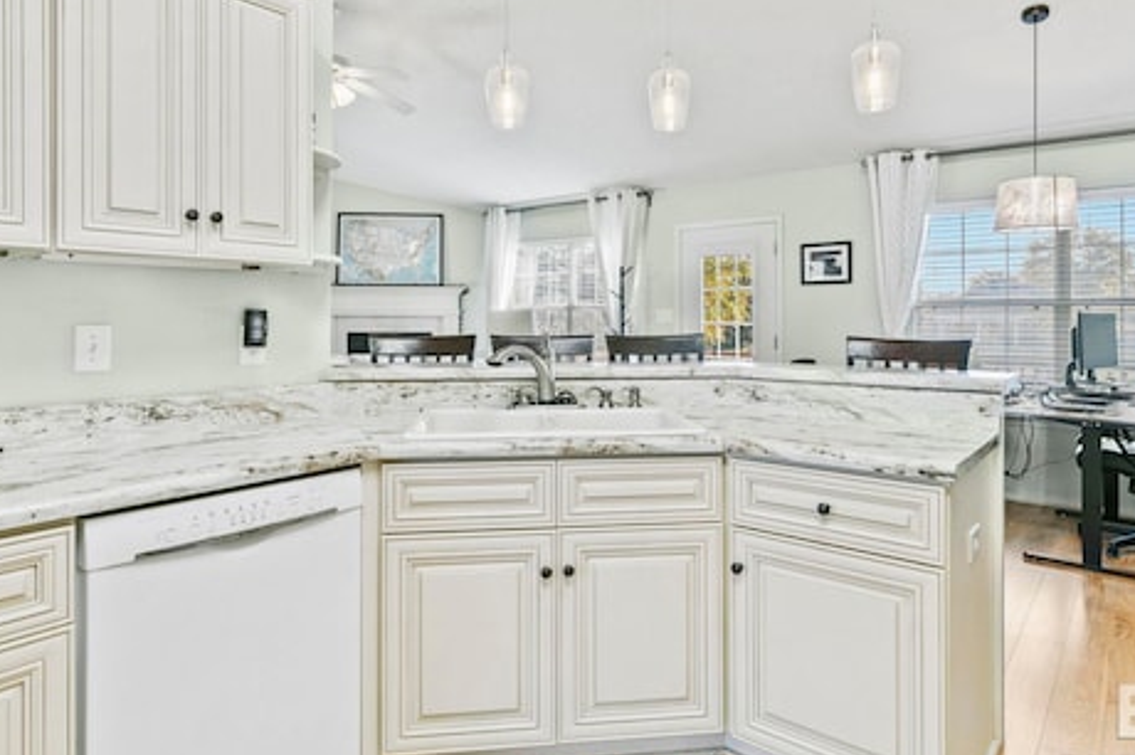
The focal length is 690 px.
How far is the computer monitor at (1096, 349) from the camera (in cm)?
386.9
